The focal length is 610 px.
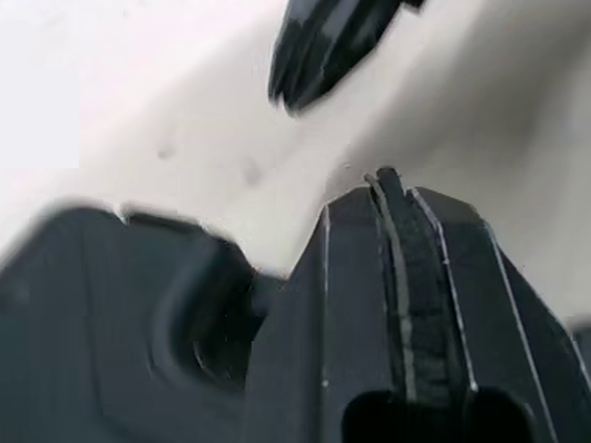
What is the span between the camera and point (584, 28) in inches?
10.90

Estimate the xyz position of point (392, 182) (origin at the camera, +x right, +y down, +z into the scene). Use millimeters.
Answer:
(15, -6, 94)

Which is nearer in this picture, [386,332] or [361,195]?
[386,332]

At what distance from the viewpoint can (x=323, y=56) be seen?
213 mm

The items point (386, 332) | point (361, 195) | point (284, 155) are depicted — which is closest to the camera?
point (386, 332)

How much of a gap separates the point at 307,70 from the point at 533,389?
0.584ft

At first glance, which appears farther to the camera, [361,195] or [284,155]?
[284,155]

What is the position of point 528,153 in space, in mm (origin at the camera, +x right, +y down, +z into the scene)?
(93, -27, 235)

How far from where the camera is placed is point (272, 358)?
65 millimetres

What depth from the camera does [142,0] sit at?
0.420m

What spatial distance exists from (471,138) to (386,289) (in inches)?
7.88

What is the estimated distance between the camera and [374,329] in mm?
63

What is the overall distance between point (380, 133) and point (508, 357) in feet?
0.699

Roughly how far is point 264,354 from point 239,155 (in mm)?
218

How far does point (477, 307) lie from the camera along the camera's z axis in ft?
0.194

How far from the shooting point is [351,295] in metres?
0.066

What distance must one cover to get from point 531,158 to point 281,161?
0.345 ft

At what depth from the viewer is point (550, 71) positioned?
263 millimetres

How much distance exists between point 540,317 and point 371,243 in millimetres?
22

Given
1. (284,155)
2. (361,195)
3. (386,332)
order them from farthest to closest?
1. (284,155)
2. (361,195)
3. (386,332)

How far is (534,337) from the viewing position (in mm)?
59

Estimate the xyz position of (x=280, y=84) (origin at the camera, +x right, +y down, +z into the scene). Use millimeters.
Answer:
(-5, -49, 223)
